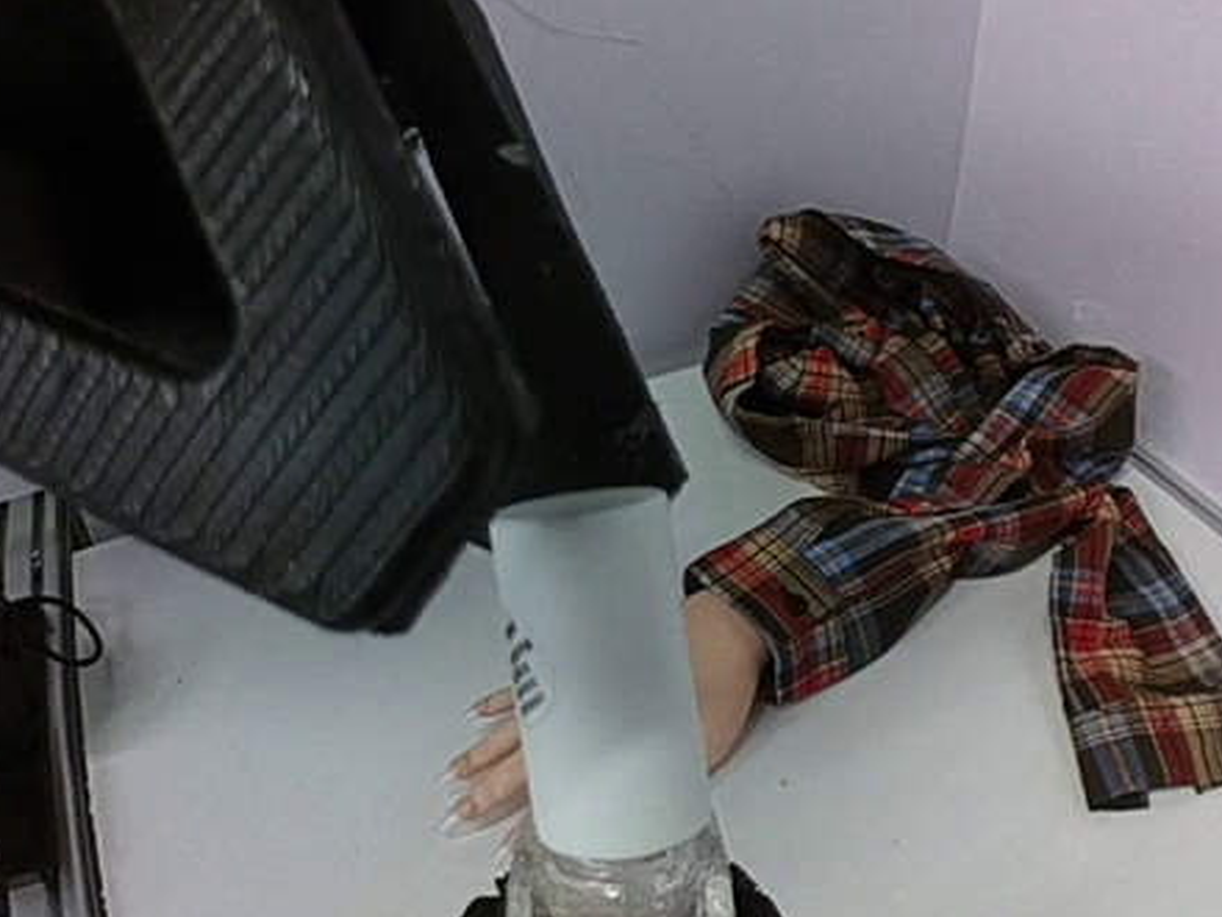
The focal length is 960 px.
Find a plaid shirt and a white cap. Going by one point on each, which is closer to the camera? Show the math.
Plaid shirt: at (967, 440), depth ~ 57.8 cm
White cap: at (584, 562), depth ~ 7.5 cm
Depths: 7.5 < 57.8
Closer: white cap
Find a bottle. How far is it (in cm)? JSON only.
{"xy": [623, 912], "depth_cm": 7.7}
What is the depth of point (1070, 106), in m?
0.65
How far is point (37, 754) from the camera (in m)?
0.41
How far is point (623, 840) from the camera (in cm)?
7.8
